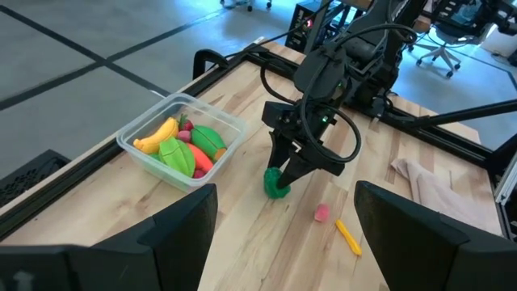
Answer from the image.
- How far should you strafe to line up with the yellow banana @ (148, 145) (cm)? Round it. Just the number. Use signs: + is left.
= 21
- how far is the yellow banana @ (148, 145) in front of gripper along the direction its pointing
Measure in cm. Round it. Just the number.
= 33
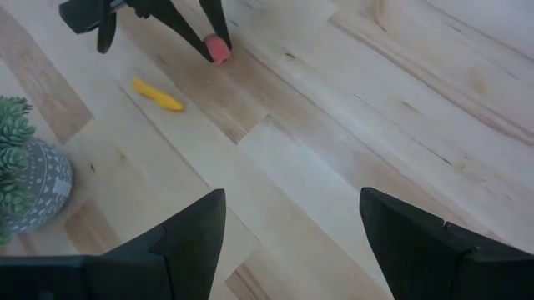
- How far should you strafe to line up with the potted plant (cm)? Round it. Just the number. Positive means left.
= 21
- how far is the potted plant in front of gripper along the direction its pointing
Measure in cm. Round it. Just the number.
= 11
